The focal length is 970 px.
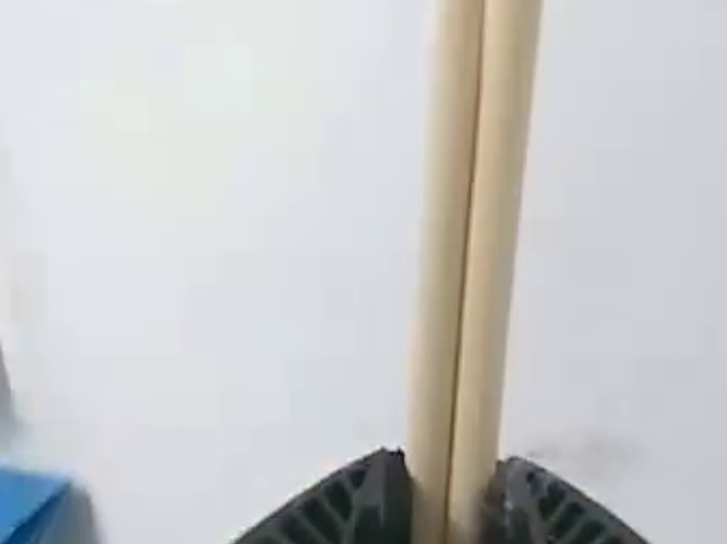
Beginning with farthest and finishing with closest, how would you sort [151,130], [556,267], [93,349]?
1. [93,349]
2. [151,130]
3. [556,267]

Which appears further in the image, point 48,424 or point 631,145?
point 48,424

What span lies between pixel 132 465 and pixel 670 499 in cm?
29.7

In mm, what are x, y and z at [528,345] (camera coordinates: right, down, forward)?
(70, 32, 412)

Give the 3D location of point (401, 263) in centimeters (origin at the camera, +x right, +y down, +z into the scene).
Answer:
(1.7, -0.4, 43.9)

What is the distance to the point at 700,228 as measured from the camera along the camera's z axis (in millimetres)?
362

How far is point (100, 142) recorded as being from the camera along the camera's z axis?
517 mm

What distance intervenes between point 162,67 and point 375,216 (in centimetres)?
13.2

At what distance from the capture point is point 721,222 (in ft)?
1.17

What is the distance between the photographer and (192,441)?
1.721 feet

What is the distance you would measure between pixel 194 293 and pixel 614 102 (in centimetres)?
23.8

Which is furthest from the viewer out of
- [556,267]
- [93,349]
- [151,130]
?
[93,349]

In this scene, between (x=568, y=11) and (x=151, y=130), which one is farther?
(x=151, y=130)

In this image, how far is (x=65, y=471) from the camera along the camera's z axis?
0.58 metres

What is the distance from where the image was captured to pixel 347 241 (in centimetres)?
45.2

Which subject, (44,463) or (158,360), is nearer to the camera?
(158,360)

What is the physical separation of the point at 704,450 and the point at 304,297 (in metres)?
0.20

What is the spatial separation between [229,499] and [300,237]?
149 mm

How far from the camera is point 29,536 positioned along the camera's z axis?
571mm

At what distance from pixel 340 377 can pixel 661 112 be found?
19.8 cm

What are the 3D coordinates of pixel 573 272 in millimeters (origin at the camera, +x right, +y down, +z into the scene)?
(86, 0, 395)

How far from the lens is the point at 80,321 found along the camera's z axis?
54.9cm

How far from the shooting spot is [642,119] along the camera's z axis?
36.6 cm
